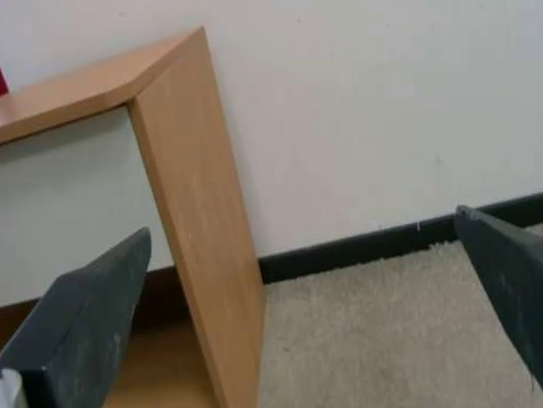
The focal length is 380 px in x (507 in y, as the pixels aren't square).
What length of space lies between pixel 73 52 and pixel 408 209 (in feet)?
2.470

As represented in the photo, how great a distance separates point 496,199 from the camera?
2.755 ft

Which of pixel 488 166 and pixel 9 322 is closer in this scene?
pixel 9 322

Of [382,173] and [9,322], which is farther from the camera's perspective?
[382,173]

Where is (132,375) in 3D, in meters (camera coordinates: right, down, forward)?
(-0.246, 0.228, 0.676)

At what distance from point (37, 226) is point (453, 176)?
78.0cm

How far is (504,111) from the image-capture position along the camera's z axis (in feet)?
2.525

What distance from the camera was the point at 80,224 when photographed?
45.5 cm

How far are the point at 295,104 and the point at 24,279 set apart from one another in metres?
0.519

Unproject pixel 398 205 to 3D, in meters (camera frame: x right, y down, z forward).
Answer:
(0.289, 0.001, 0.850)

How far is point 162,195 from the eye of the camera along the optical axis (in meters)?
0.431

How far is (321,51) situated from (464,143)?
13.60 inches

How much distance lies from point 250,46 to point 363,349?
48.1 centimetres

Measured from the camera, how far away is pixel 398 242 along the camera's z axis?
2.817ft

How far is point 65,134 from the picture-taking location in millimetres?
408

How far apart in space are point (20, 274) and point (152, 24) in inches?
16.44

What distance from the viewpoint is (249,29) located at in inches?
28.53

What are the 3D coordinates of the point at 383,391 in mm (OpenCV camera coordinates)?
(183, 228, 616)

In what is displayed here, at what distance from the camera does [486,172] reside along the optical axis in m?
0.818

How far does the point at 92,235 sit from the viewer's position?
460 millimetres
